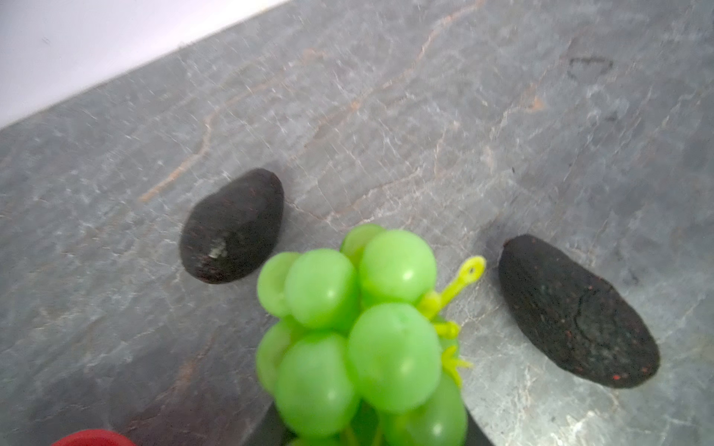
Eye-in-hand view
- What distance is the point at (214,382) from the camera at (centimetres)? A rough figure will do.
- 19 cm
- How far is it from the point at (214,382) over to the point at (627,190) (centimetres)? A rough figure will do.
- 37 cm
- Quick one: depth of the point at (141,326) (centimetres)? A rough figure will do.
- 21 cm
